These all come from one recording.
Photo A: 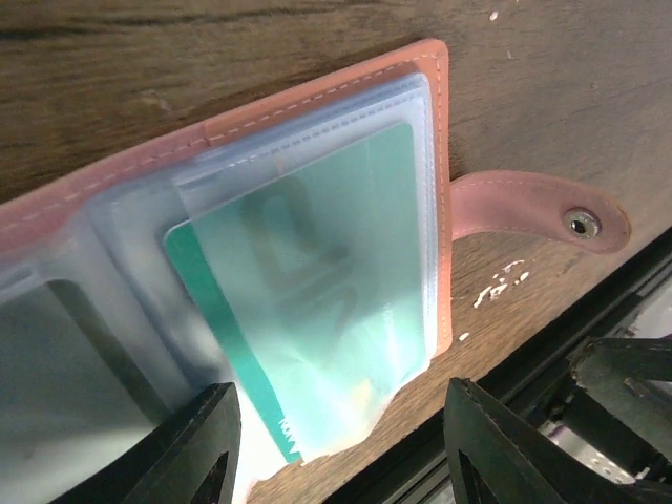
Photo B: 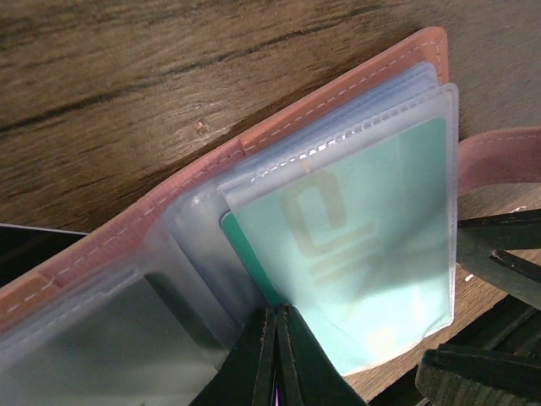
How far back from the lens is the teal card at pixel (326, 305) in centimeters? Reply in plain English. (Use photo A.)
I'd say 9.5 centimetres.
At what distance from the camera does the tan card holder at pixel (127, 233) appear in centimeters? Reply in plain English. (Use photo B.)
About 6.0 centimetres from the camera.
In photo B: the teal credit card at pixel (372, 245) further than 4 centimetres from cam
Yes.
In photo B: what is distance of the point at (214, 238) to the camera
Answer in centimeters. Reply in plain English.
It's 6.9 centimetres away.
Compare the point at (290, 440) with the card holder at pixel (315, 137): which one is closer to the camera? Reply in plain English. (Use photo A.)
That's the card holder at pixel (315, 137).
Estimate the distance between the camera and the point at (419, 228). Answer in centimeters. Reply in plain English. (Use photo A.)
10.5 centimetres.
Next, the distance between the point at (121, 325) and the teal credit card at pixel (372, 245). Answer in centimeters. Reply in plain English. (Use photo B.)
~6.2 centimetres
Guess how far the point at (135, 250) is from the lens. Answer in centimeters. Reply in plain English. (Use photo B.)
About 6.0 centimetres from the camera.
